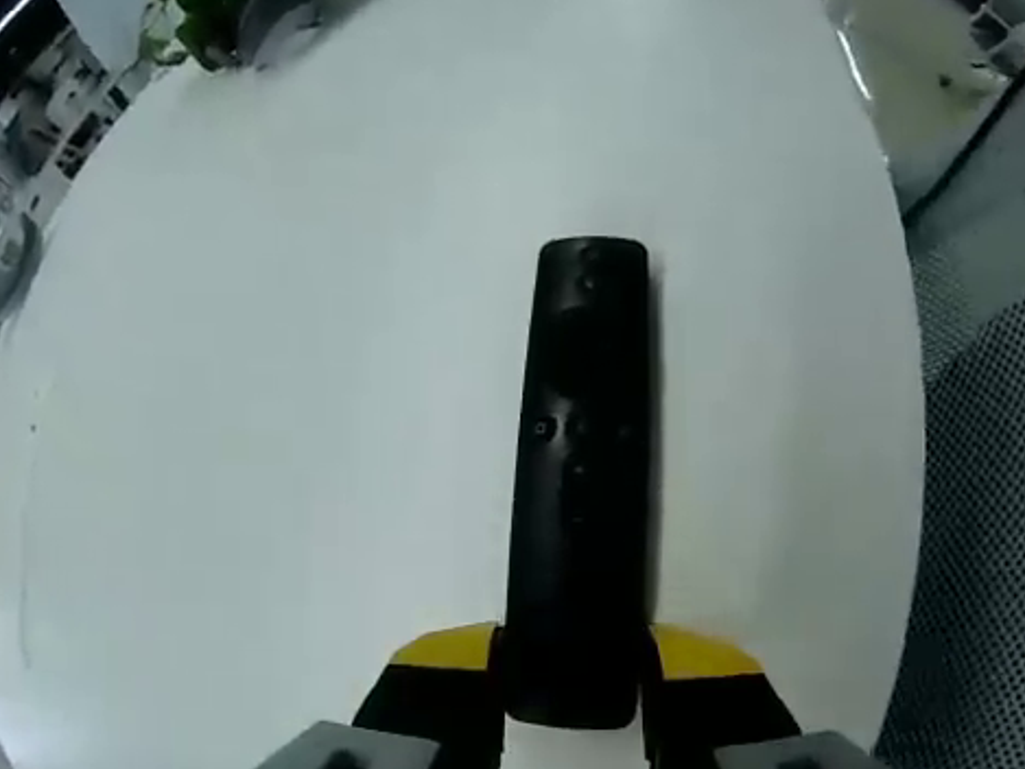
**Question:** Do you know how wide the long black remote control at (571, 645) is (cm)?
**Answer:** 3.4 centimetres or so.

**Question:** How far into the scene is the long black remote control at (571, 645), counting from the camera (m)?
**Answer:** 0.103 metres or so.

